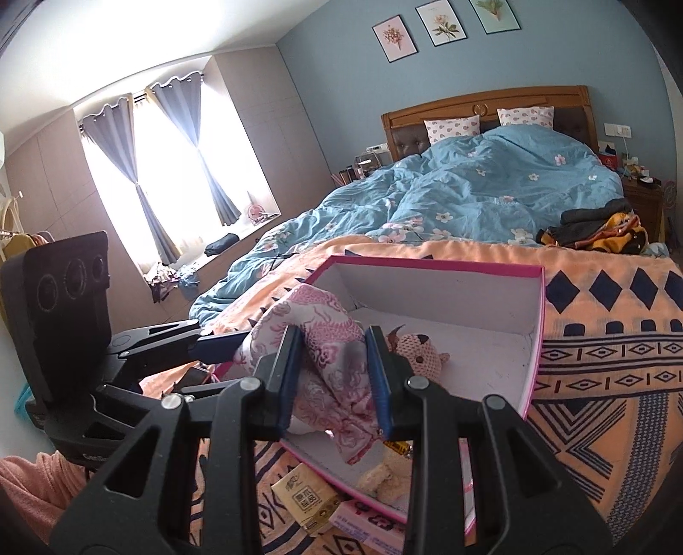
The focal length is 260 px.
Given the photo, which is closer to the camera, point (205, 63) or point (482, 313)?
point (482, 313)

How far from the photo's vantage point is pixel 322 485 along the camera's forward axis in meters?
0.186

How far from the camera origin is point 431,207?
0.827 m

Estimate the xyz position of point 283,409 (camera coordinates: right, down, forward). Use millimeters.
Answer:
(-15, 43, 72)

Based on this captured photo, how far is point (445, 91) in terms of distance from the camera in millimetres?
1542

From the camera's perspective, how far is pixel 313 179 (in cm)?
277.5

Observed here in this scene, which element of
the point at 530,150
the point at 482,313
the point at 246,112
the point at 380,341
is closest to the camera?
the point at 380,341

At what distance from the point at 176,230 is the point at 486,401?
102.84 inches

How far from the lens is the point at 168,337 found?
0.512 feet

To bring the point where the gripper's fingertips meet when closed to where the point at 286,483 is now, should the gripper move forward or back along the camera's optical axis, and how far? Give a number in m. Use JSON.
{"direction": "forward", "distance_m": 0.066}

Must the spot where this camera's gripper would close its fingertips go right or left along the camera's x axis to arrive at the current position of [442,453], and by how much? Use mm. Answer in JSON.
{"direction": "right", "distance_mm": 26}

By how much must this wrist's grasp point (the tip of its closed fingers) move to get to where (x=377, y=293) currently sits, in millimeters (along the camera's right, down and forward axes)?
(67, 0, 247)

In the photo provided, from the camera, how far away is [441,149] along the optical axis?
1465 mm

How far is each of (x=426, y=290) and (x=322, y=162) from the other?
9.233ft

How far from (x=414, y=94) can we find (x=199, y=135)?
2023 millimetres

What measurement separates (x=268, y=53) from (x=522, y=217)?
3022mm

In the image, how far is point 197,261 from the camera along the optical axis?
7.298 feet

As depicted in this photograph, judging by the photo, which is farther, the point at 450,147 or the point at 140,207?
the point at 140,207

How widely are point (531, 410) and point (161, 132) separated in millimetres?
2882

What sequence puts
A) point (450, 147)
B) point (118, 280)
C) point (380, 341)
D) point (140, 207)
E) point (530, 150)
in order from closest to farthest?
point (380, 341)
point (530, 150)
point (450, 147)
point (118, 280)
point (140, 207)

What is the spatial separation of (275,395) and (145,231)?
2.491 m

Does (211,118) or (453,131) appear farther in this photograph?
(211,118)

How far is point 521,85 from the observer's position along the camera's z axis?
109.7 centimetres

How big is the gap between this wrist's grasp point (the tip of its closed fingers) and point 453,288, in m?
0.206

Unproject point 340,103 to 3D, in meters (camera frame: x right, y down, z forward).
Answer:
(0.094, -1.658, 2.269)

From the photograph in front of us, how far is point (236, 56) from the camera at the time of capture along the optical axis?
1.928 metres

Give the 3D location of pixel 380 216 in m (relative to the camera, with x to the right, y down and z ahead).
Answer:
(0.207, -0.217, 1.072)
